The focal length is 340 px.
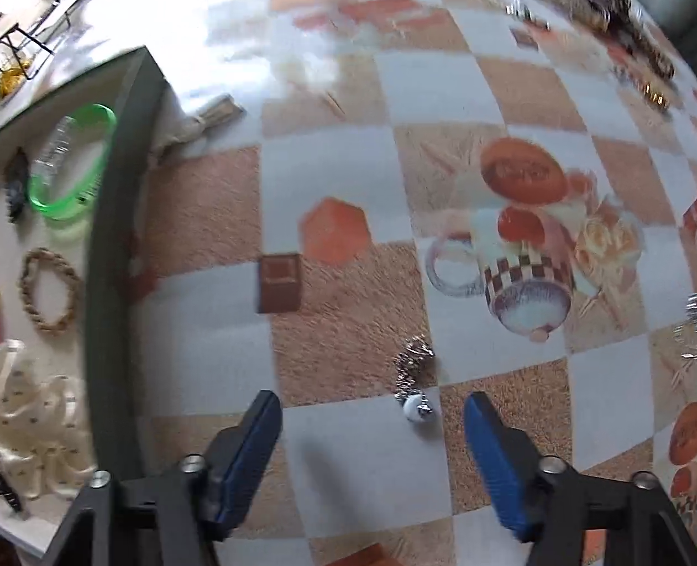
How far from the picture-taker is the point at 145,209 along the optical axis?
15.2 centimetres

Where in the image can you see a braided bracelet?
(51, 290)

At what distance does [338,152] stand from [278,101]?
0.050 meters

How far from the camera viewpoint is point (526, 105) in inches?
6.54

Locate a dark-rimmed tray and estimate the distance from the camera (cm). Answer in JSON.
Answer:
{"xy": [112, 239], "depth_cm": 13.2}

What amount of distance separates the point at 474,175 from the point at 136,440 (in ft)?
0.683

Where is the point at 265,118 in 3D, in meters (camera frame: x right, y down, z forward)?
(-0.045, -0.087, 0.162)

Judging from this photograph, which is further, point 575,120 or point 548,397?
point 575,120

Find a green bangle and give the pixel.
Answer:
[72, 167]

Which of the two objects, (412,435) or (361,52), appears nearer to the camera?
(412,435)

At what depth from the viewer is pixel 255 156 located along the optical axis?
0.515 feet

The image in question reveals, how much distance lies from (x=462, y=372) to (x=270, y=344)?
0.081 m

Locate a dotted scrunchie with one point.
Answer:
[30,417]

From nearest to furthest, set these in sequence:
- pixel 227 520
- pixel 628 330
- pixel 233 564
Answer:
pixel 227 520, pixel 233 564, pixel 628 330

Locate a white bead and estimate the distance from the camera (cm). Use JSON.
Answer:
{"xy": [412, 408], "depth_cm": 13.1}

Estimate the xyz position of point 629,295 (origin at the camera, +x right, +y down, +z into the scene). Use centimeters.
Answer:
(15.3, 0.4, 14.0)

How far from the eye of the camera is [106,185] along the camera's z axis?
0.126 m

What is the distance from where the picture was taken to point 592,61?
0.600 feet

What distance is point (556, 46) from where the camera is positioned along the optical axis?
0.183 m

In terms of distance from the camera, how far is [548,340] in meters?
0.136

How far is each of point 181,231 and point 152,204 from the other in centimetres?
2.7

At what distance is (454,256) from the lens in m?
0.145
